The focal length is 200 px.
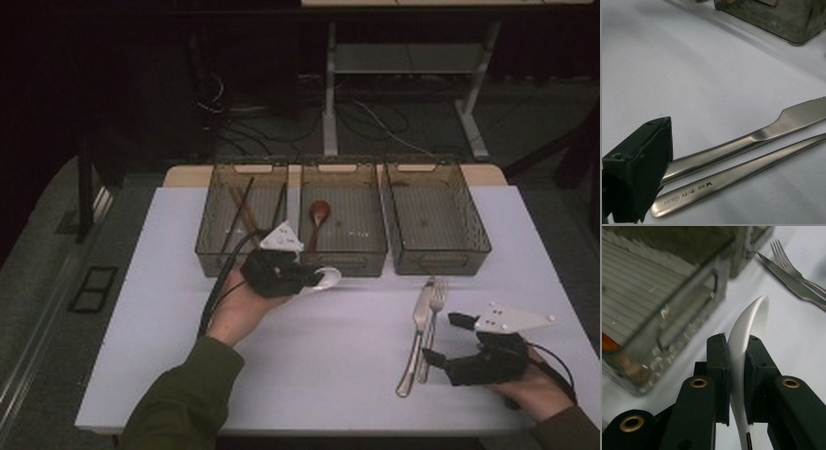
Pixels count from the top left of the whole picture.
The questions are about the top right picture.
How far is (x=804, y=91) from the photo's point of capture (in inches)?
6.56

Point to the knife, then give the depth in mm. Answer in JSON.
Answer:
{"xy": [795, 121], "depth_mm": 145}

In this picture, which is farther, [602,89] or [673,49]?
[673,49]

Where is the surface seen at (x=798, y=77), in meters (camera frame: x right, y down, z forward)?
(0.077, -0.032, 0.179)

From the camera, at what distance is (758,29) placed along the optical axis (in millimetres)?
240

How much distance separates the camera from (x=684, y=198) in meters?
0.124

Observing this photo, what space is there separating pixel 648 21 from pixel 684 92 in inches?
6.52

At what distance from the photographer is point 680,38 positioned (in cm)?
25.0

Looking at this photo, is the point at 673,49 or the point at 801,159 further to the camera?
the point at 673,49

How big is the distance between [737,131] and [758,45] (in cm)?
11.6

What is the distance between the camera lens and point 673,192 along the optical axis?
127mm

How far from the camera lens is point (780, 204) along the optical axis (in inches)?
4.47

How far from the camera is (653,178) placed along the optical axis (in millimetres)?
73

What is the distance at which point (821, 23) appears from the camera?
8.17 inches

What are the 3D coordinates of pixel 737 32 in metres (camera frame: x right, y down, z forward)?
(0.029, -0.096, 0.242)

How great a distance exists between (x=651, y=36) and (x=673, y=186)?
199 millimetres

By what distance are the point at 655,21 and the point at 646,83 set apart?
0.132 meters
